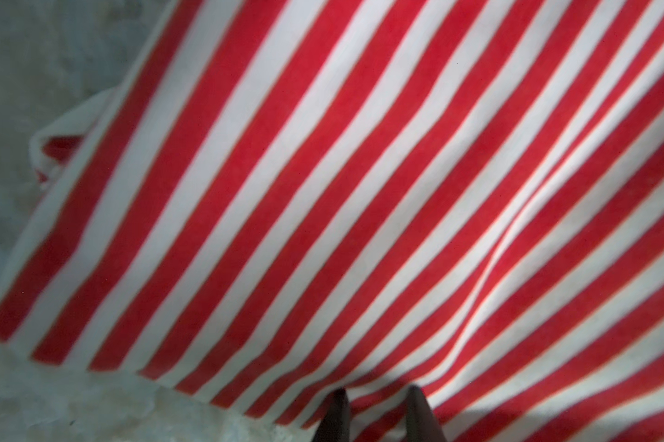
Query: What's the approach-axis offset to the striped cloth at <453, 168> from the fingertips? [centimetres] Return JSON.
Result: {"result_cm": 1.0}
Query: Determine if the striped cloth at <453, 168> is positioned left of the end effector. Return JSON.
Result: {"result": false}
